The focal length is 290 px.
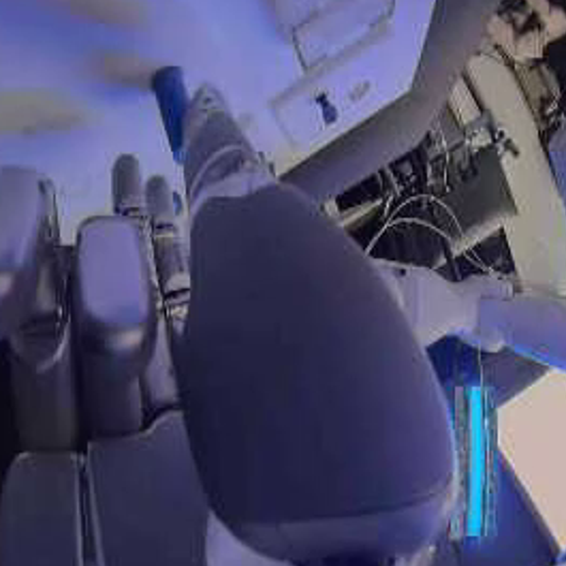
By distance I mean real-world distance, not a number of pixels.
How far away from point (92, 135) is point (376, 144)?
46.8 centimetres

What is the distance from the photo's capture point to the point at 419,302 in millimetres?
430

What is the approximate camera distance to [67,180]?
0.502 feet

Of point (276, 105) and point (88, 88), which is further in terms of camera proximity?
point (276, 105)

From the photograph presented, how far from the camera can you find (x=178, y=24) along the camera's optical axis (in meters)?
0.103

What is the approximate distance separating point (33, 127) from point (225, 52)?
111 mm

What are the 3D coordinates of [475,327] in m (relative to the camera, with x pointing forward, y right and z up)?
(0.487, 0.366, -0.076)

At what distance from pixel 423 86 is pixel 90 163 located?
0.409m

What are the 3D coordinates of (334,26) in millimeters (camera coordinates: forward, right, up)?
(135, 34, 114)

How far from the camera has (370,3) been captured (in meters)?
0.128

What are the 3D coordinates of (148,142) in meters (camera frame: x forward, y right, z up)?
(0.169, -0.091, 0.076)

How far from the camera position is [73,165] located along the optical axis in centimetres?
14.4

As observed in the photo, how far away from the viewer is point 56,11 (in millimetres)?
64

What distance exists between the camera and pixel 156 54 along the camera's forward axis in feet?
0.367

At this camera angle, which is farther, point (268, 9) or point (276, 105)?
point (276, 105)

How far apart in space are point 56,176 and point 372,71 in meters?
0.271

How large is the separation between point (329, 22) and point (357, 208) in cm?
167.3

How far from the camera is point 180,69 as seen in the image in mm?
118

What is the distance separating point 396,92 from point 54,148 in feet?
1.168

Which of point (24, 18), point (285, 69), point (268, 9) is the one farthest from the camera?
point (285, 69)

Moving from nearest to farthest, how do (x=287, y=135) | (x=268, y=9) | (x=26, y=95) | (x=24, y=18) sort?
(x=24, y=18) < (x=26, y=95) < (x=268, y=9) < (x=287, y=135)

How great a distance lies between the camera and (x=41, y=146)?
114 mm
